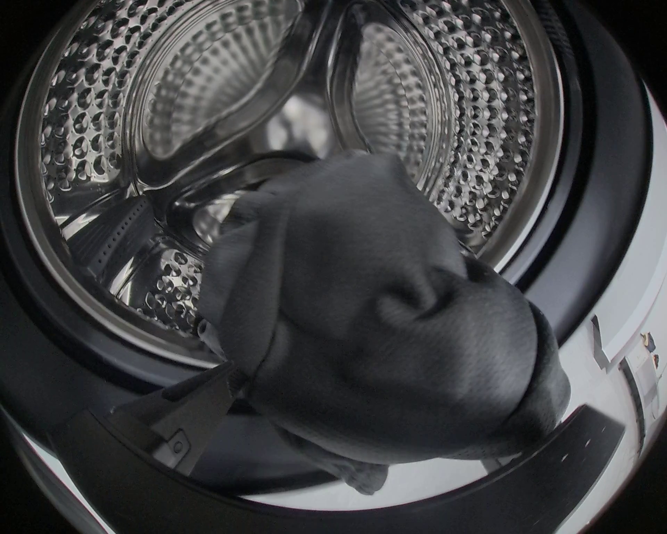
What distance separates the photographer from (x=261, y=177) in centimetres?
21.5

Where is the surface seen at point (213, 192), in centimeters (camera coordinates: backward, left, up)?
(-21.3, 16.6, 10.3)

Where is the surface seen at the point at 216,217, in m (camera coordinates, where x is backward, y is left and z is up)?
(-0.243, 0.177, 0.075)

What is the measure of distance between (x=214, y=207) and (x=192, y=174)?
5.7 cm

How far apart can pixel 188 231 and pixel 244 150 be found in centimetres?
15.7

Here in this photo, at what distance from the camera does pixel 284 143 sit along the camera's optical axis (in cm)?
19.6

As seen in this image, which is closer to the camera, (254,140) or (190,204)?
(254,140)

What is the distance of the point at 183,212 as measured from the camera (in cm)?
21.8

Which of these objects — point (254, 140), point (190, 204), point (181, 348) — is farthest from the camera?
point (190, 204)

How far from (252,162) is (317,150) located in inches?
3.38

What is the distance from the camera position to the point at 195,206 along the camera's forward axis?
21.9 cm

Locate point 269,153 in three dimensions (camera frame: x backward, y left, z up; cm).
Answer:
(-19.9, 8.1, 14.3)

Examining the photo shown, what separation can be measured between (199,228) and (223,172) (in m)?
0.104

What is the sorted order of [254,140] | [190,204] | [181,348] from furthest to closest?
[190,204] > [254,140] > [181,348]

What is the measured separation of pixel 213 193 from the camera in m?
0.214

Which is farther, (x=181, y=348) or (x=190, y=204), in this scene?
(x=190, y=204)

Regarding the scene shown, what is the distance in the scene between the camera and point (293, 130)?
0.187 m

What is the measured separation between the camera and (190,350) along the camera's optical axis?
88 millimetres

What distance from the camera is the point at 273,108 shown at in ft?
0.538

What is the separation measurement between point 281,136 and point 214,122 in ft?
0.287

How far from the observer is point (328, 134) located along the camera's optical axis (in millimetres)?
198

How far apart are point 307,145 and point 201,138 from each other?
0.451 feet
